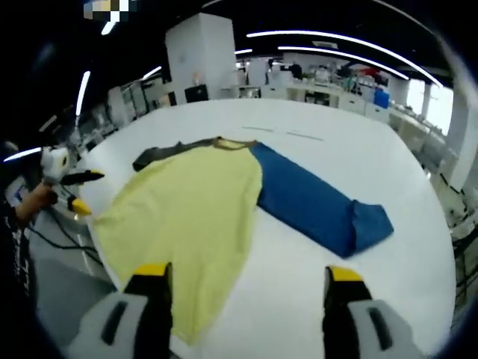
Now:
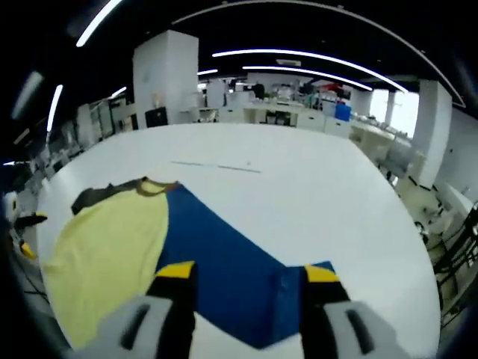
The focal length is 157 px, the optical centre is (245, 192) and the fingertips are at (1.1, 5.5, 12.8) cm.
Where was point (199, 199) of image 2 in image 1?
[281, 154]
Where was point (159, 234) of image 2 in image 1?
[255, 176]
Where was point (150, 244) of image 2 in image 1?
[248, 182]
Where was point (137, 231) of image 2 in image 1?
[228, 175]
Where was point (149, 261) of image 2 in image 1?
[252, 194]
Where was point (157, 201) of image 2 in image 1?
[242, 153]
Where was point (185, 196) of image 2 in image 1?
[267, 151]
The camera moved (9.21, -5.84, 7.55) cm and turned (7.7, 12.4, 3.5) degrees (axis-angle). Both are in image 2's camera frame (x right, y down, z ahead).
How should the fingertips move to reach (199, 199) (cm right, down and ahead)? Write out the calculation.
Match in image 1: (281, 154)
Lens distortion: too large to triangulate
Depth by eye ≈ 31.5 cm
Right of the camera ≈ -9.5 cm
Down from the camera ≈ 1.4 cm
Offset = (right, down, depth) − fingertips = (-9.5, 1.4, 31.5) − (1.1, 5.5, 12.8) = (-10.6, -4.1, 18.7) cm
Is that point where the fingertips would close? no
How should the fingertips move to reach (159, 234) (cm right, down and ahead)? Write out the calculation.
Match in image 1: (255, 176)
Lens distortion: too large to triangulate
Depth by eye ≈ 21.9 cm
Right of the camera ≈ -13.8 cm
Down from the camera ≈ 6.8 cm
Offset = (right, down, depth) − fingertips = (-13.8, 6.8, 21.9) − (1.1, 5.5, 12.8) = (-14.9, 1.3, 9.1) cm
Is that point where the fingertips would close? no
